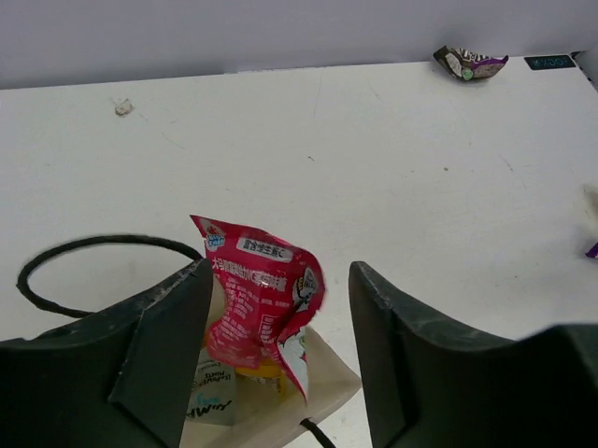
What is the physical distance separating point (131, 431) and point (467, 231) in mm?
509

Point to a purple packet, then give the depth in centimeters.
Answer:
(470, 63), 60.5 centimeters

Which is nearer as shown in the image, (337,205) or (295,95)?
(337,205)

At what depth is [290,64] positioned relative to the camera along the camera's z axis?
0.585 m

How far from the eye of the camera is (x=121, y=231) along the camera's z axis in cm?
43.1

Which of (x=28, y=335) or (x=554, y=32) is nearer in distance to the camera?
(x=28, y=335)

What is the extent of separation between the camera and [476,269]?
1.581 ft

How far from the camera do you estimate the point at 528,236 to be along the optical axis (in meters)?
0.517

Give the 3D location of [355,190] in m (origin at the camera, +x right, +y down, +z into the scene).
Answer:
(0.087, -0.050, 0.504)

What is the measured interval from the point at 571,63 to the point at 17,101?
0.946 m

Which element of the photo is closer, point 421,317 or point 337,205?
point 421,317

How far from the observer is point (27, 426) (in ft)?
0.177

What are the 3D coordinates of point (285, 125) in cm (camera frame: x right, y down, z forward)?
(-0.9, -14.8, 53.2)

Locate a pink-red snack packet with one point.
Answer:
(257, 303)

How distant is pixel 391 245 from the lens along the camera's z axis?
0.477 meters

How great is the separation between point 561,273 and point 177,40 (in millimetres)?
617

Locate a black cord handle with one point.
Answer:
[84,245]

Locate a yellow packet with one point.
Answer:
(245,371)

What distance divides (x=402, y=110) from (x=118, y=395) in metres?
0.591

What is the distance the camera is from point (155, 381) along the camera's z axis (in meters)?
0.093

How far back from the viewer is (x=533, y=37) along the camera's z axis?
2.168 feet
